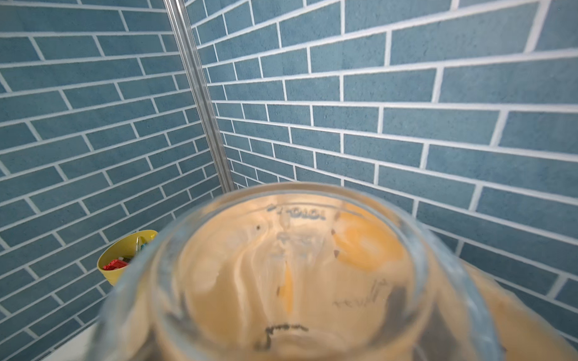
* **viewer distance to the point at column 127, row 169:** 20.6 in
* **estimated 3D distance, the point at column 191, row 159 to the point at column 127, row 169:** 6.1 in
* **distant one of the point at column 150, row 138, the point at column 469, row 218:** The point at column 150, row 138
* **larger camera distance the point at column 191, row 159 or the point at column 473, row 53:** The point at column 191, row 159
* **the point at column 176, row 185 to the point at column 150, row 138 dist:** 5.5 in
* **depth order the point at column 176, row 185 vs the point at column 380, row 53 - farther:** The point at column 176, row 185
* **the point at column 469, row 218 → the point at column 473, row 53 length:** 7.8 in
